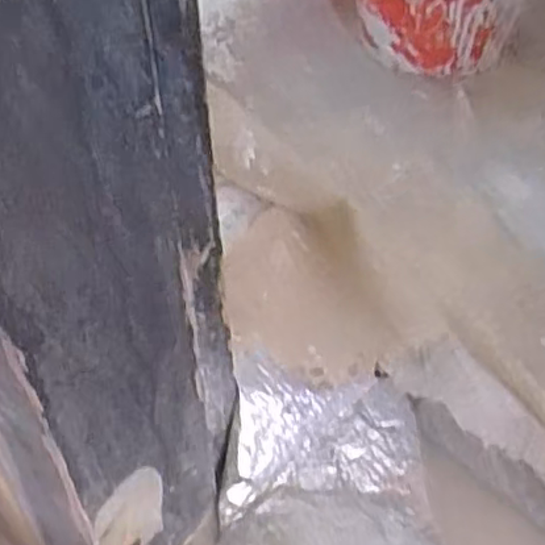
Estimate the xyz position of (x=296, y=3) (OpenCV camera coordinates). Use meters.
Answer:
(0.028, -0.323, 0.939)

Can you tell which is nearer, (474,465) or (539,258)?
(474,465)

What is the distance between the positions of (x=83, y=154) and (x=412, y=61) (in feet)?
2.213

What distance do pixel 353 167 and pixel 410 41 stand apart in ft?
0.634

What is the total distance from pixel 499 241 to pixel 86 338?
18.88 inches

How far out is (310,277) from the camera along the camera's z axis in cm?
52.5

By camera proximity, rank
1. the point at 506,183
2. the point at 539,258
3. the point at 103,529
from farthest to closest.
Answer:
the point at 506,183
the point at 539,258
the point at 103,529

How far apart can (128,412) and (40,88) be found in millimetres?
169

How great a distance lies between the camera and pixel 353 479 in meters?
0.488

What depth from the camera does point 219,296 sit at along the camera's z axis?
1.340ft

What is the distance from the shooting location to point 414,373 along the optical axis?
1.426ft

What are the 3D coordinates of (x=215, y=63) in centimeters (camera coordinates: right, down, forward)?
(-6.1, -22.0, 81.8)

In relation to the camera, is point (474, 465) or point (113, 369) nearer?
point (113, 369)

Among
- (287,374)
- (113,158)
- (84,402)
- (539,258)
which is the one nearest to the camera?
(113,158)

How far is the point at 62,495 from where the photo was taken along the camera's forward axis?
34.6cm

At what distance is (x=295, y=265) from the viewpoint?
0.521m

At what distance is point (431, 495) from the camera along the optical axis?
48.5cm

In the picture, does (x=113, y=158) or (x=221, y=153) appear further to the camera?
(x=221, y=153)

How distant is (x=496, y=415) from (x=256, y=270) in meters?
0.178

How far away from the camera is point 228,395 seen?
46.6 centimetres

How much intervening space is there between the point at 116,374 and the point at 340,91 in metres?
0.623

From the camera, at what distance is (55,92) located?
237 mm

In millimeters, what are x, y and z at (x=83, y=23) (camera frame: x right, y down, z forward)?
(-59, -77, 237)
